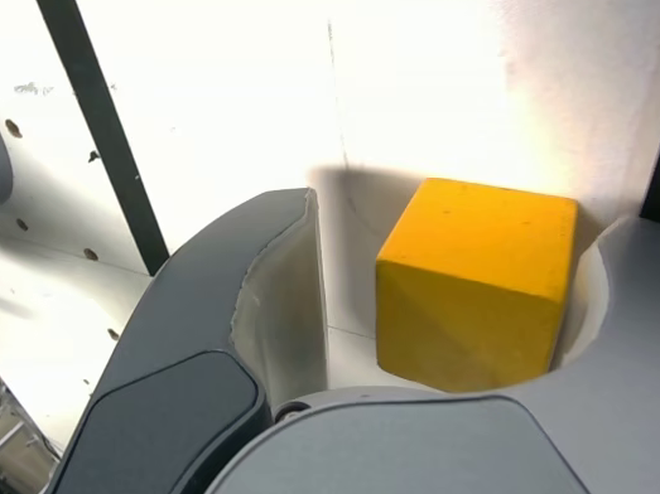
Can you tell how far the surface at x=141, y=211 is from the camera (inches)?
The z-distance from the camera to the surface at x=141, y=211 is 8.2 in.
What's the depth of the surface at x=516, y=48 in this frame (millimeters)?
From the lens, the surface at x=516, y=48 is about 112 mm away.
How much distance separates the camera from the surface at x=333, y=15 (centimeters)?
The surface at x=333, y=15 sits 12.5 cm from the camera.
